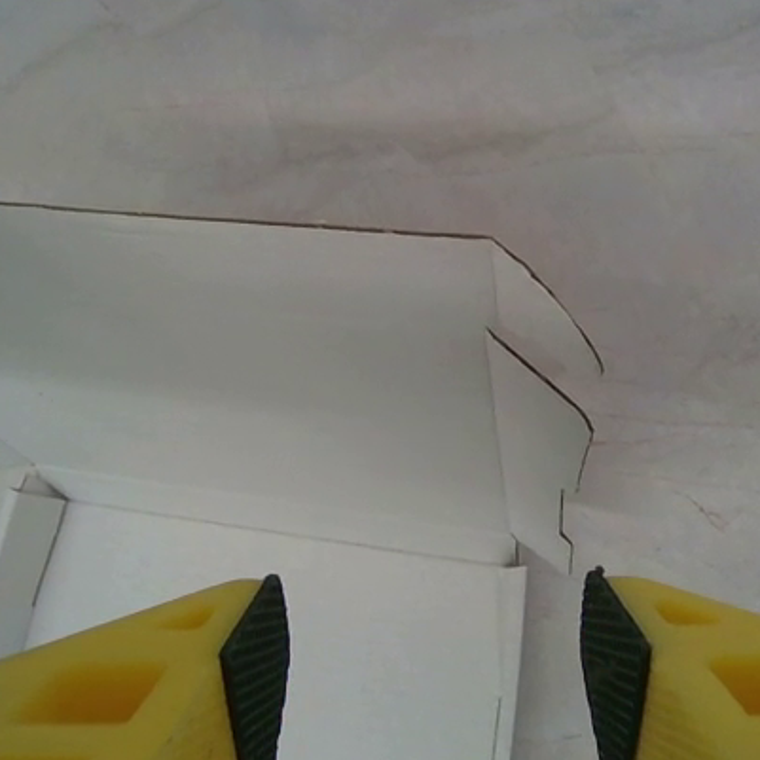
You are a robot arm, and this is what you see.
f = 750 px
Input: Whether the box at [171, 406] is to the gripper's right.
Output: nope
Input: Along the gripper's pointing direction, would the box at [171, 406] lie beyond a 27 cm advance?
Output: nope
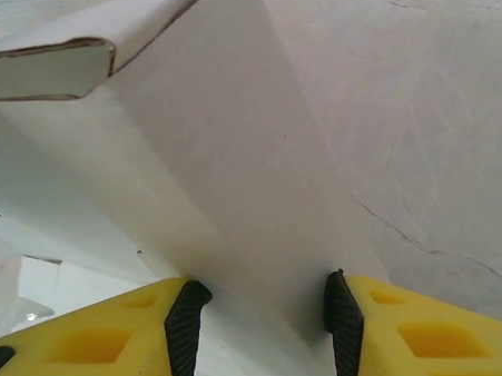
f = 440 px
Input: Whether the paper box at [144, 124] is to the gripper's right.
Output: nope
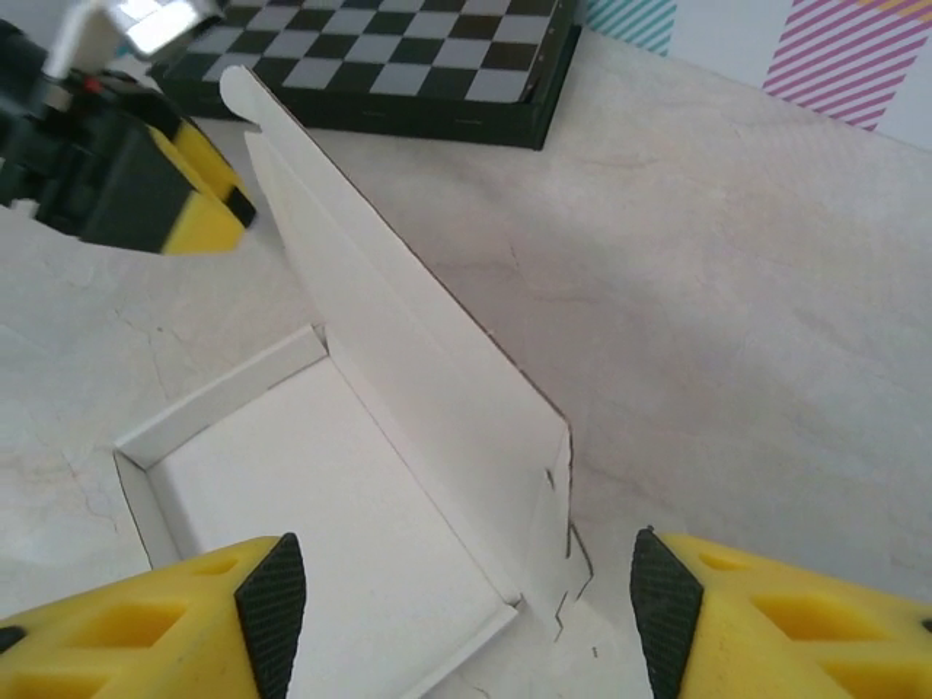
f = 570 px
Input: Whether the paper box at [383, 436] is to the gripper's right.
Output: nope
